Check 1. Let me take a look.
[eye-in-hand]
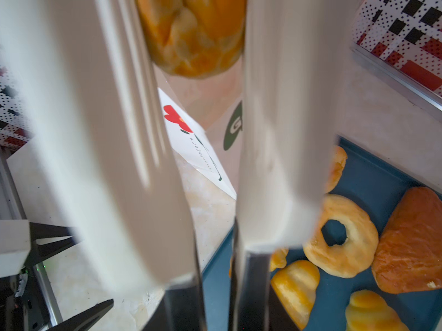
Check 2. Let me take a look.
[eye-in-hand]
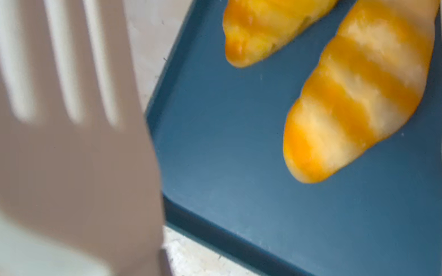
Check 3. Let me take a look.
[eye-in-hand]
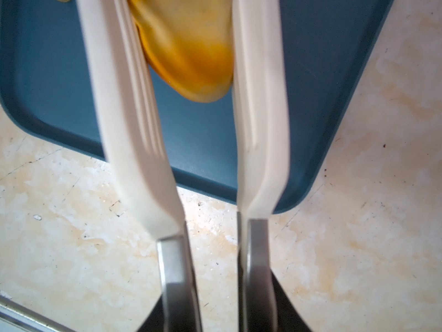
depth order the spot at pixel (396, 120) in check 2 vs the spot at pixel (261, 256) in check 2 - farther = spot at pixel (261, 256) in check 2
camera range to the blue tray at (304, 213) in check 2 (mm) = 232
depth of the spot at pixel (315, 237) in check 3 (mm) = 187
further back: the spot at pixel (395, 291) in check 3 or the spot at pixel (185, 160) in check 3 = spot at pixel (395, 291) in check 3
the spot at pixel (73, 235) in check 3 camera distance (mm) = 190
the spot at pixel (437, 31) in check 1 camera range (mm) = 300
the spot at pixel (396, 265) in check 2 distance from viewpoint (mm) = 215
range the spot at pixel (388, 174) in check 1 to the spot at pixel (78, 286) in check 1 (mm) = 563
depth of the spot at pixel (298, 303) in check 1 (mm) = 248
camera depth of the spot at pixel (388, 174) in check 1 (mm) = 303
